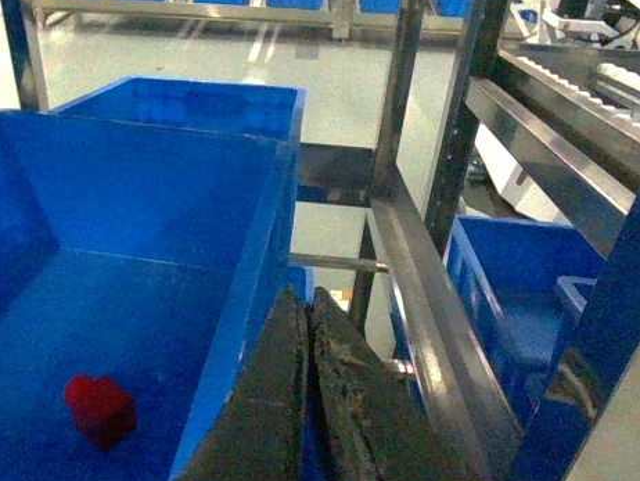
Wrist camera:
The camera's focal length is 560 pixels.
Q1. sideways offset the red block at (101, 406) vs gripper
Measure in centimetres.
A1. Left: 12.1 centimetres.

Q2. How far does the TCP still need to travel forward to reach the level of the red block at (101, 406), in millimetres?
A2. 187 millimetres.

